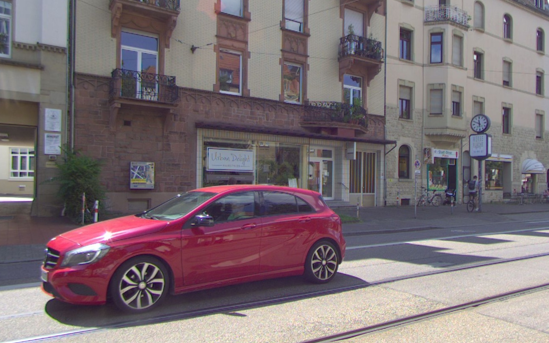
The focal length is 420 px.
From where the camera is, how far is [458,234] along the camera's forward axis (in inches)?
470

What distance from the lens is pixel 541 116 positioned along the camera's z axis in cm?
3441

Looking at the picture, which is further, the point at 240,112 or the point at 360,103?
the point at 360,103

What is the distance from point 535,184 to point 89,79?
34063mm

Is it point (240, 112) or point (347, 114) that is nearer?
point (240, 112)

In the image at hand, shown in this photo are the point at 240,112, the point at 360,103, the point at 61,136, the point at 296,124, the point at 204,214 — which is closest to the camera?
the point at 204,214

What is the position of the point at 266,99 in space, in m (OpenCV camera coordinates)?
(-0.35, -3.32, 19.92)

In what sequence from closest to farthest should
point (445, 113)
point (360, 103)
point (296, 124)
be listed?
point (296, 124)
point (360, 103)
point (445, 113)

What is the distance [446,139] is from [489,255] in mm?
19918

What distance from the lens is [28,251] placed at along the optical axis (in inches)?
339

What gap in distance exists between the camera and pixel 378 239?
10776 millimetres

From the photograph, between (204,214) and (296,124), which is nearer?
(204,214)

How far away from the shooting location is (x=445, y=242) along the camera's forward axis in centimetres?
1043

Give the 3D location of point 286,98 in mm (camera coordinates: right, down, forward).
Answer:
(639, -3497, 20869)

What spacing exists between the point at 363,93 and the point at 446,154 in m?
8.16

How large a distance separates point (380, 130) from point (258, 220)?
19776 millimetres

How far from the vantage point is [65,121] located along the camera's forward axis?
15.4 m

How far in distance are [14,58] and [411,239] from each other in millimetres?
14209

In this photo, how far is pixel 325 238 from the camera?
246 inches

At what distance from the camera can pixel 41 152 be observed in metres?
14.8

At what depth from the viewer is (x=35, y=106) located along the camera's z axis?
15.0 meters

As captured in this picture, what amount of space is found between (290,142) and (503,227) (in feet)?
35.2

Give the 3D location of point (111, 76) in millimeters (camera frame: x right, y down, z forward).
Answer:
(-6261, -3522, 16200)
